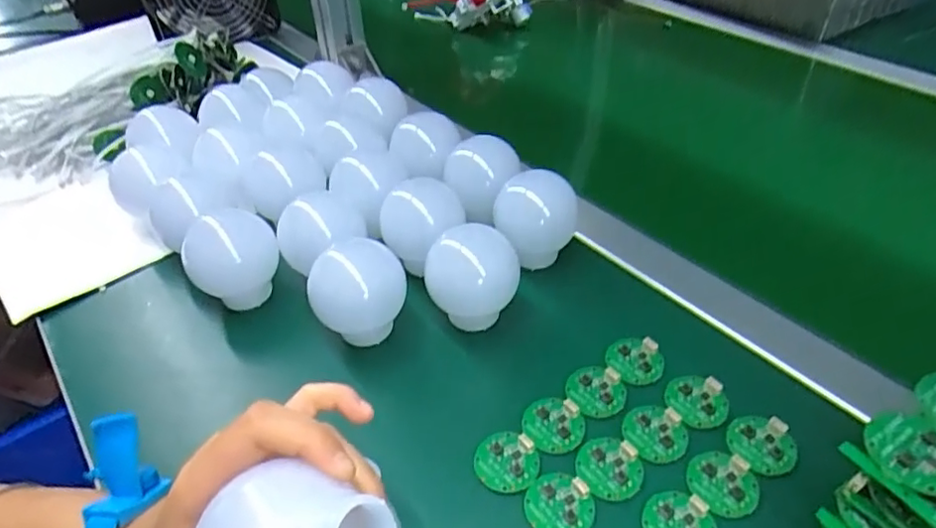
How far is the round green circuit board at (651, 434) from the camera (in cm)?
33.2
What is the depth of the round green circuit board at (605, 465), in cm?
31.9
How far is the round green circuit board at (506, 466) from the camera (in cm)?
32.4
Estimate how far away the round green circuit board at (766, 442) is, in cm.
32.4
